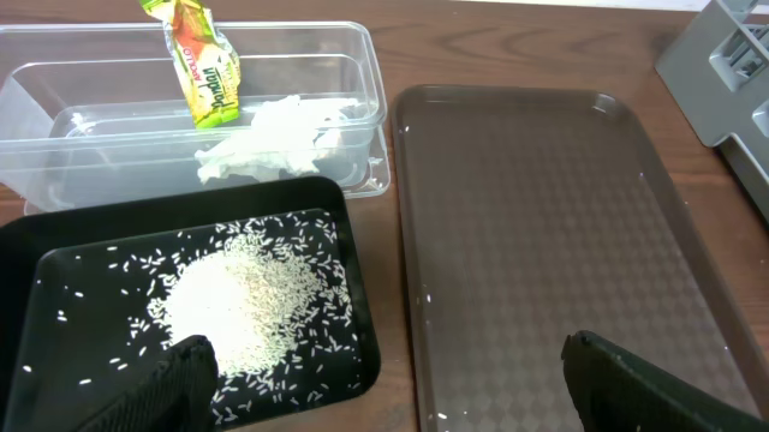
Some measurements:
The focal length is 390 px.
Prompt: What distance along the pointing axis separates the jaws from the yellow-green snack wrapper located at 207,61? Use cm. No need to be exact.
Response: 32

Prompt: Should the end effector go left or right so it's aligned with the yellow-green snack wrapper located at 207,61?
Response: left

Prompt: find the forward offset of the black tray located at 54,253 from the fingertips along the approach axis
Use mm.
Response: 209

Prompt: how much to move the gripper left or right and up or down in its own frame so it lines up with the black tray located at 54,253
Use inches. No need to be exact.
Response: left by 11, then down by 4

